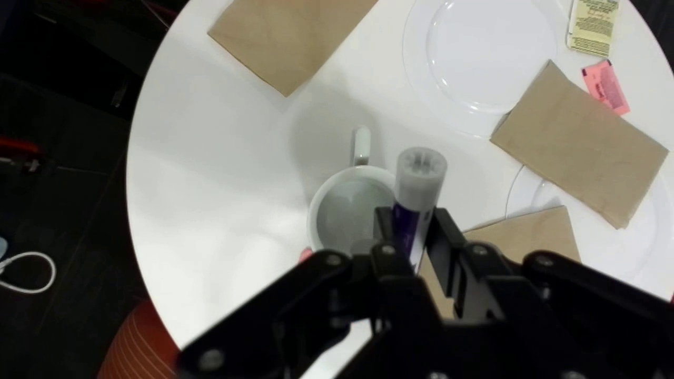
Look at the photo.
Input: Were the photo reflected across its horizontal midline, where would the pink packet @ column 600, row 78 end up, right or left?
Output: right
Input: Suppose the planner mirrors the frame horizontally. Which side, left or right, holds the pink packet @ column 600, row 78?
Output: left
